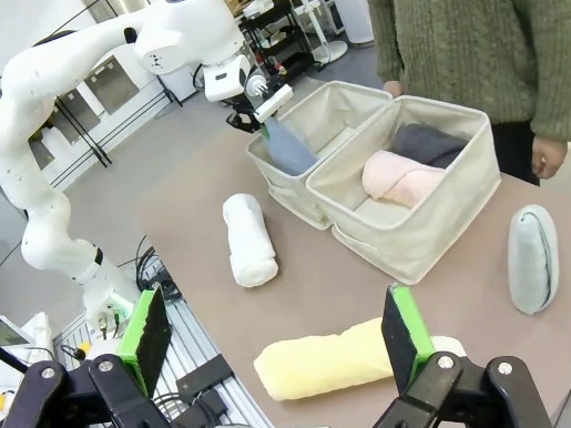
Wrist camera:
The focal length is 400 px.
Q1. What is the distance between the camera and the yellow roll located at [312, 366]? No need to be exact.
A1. About 0.51m from the camera.

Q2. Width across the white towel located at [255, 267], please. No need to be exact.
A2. roughly 0.08m

